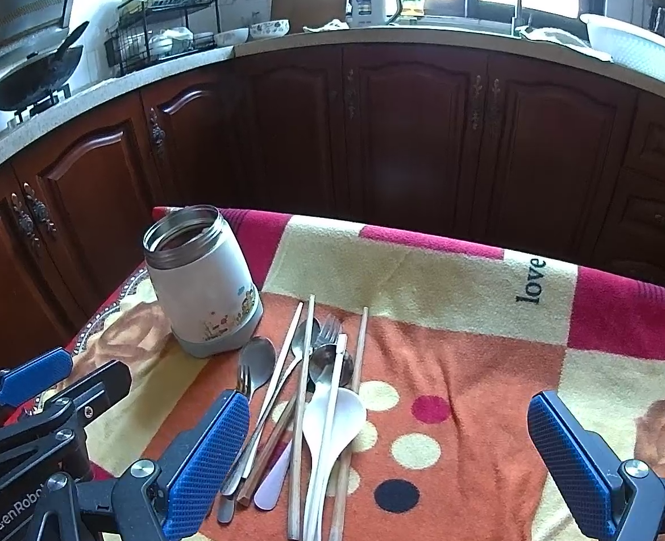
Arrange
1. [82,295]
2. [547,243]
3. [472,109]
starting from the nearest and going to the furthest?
[82,295], [472,109], [547,243]

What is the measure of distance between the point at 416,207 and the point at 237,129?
0.698 metres

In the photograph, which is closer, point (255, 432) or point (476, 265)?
point (255, 432)

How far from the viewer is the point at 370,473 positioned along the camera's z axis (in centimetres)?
23.9

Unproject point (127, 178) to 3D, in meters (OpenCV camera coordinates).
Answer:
(-0.564, -0.256, 0.818)

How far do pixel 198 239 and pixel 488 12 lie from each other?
1.468 m

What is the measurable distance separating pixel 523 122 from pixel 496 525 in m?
0.916

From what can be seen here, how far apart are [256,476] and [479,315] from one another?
0.842ft

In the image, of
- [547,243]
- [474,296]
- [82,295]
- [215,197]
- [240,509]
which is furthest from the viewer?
[215,197]

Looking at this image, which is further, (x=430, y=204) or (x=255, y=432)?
(x=430, y=204)

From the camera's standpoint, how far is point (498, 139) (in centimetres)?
83.9

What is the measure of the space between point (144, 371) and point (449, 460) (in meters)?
0.321

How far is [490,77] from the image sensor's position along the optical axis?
2.443ft

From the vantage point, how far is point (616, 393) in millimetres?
240

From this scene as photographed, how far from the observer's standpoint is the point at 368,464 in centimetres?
24.6

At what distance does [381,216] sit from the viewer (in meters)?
1.178

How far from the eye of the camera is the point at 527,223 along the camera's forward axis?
3.068ft

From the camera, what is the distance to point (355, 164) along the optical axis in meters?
1.093

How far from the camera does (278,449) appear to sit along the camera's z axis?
0.863ft

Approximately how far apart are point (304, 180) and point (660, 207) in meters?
1.168

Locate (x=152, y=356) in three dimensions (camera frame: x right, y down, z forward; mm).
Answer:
(-208, 92, 354)

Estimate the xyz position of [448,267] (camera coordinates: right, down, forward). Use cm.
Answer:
(12.1, -0.4, 35.5)

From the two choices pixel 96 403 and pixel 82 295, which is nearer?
pixel 96 403
